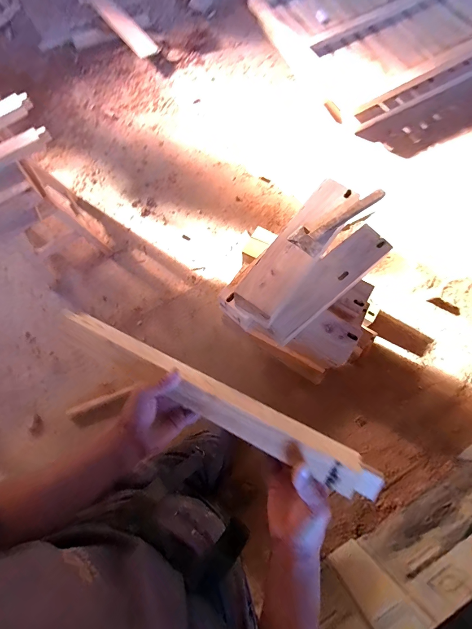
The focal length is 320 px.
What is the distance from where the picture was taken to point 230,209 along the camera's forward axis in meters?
1.74

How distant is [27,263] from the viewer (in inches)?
65.64

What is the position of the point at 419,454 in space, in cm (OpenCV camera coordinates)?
(78.5, 59.9, 135.2)

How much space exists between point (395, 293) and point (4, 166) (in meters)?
1.74

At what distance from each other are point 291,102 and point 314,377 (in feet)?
5.84

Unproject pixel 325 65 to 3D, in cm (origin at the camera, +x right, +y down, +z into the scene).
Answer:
(55.3, -154.8, 196.0)

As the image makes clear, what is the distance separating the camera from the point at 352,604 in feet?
2.81

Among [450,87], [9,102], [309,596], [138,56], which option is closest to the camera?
[309,596]

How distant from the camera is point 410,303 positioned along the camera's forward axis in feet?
5.14

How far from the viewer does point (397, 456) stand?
1360mm

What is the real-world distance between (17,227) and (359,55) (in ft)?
7.03

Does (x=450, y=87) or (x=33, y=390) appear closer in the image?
(x=33, y=390)

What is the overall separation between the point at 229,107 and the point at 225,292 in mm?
1675

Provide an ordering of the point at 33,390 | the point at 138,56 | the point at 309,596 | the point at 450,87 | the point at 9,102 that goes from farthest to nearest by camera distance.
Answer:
the point at 138,56, the point at 450,87, the point at 33,390, the point at 9,102, the point at 309,596

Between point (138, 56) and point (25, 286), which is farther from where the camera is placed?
point (138, 56)

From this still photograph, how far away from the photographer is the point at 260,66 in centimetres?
213.6

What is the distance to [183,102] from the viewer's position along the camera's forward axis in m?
2.04

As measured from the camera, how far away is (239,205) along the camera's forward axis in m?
1.75

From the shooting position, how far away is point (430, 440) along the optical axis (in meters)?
1.37

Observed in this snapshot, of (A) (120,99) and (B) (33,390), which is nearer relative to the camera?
(B) (33,390)

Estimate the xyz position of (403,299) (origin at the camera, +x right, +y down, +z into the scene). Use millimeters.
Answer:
(833, -73, 1573)

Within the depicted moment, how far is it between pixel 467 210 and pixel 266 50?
168.0 cm

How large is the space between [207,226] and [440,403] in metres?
1.42
